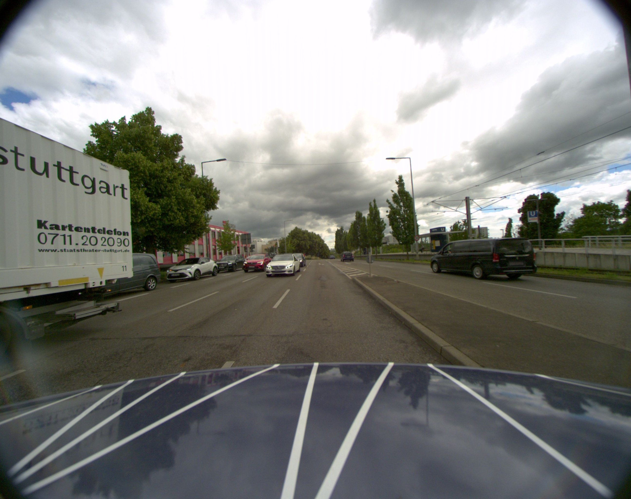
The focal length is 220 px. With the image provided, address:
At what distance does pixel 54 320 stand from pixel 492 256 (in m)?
13.3

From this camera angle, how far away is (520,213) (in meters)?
42.3

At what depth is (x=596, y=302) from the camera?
6132mm

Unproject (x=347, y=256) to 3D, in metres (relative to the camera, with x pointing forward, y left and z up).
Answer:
(32.93, -4.55, -0.68)

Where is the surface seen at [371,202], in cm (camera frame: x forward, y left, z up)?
(3713, -917, 831)

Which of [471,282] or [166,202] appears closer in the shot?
[471,282]

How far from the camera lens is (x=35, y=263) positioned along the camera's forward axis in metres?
3.62

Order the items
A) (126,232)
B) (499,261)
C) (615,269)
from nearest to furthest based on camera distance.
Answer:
(126,232)
(499,261)
(615,269)

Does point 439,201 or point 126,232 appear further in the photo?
point 439,201

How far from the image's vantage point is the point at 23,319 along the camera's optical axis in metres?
3.57

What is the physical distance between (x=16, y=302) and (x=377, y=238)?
119 feet

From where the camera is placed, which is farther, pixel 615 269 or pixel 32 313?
pixel 615 269

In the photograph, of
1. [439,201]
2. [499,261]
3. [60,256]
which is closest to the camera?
[60,256]

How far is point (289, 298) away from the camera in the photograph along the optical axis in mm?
8083

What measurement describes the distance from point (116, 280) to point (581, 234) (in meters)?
43.4

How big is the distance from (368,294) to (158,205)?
13923mm

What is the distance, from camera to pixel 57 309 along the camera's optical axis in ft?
15.0

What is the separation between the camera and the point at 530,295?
7141 mm

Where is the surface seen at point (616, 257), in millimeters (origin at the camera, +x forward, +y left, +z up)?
(12511, -16911, -327)

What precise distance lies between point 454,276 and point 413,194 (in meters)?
13.7

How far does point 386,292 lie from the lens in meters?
7.77

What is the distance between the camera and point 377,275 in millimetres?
13743

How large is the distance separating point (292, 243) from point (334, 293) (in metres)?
67.3
